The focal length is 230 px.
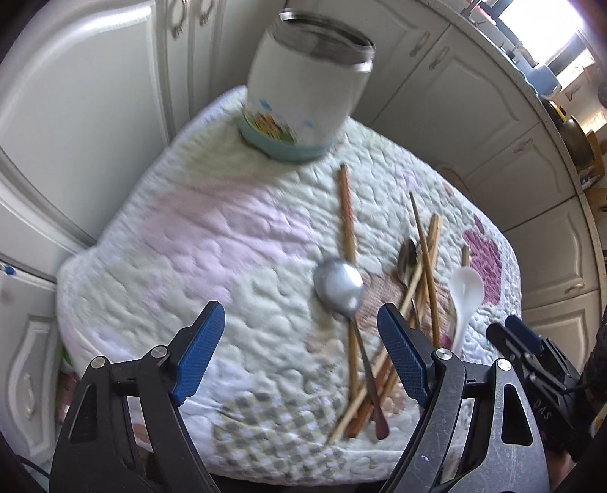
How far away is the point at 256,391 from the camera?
0.146 m

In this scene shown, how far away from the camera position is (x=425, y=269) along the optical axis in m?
0.217

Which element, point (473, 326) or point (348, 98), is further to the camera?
point (473, 326)

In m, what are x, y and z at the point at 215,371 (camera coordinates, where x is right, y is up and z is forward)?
(-0.060, -0.088, 0.143)

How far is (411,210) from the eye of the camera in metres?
0.243

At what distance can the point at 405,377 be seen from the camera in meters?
0.073

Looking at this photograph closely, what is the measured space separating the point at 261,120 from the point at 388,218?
0.508 feet

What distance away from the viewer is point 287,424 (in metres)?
0.141

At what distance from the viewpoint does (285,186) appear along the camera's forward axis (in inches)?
8.13

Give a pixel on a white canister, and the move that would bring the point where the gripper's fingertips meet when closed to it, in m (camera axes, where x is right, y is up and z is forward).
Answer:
(307, 94), offset (0.006, 0.148, 0.016)

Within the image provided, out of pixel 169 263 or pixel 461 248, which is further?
pixel 461 248

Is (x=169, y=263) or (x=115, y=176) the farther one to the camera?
(x=115, y=176)

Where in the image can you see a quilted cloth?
[213, 242]

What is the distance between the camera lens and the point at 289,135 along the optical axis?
18.5 cm

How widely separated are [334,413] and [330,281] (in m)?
0.111

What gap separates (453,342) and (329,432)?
160mm

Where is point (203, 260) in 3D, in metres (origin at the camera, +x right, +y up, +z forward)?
(-0.072, -0.009, 0.164)

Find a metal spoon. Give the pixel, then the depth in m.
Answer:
(337, 286), 0.187 m

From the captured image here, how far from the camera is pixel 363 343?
0.180 m

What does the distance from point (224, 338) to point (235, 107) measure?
0.764ft
